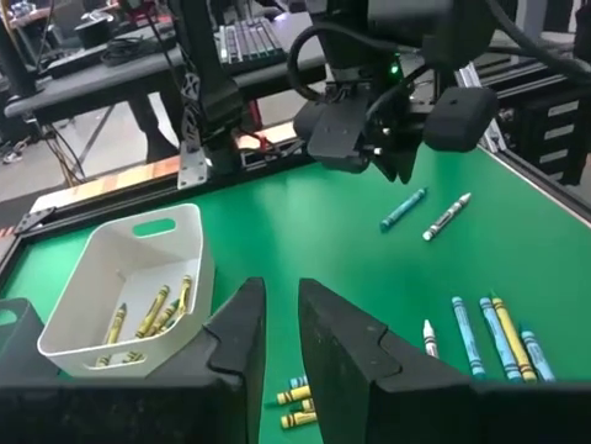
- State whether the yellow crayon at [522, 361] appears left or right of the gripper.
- Right.
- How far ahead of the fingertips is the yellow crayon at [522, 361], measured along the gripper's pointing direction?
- 150 mm.
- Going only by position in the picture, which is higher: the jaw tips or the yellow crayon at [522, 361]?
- The jaw tips.
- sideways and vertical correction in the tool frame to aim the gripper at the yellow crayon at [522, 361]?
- Right by 199 mm and down by 144 mm.
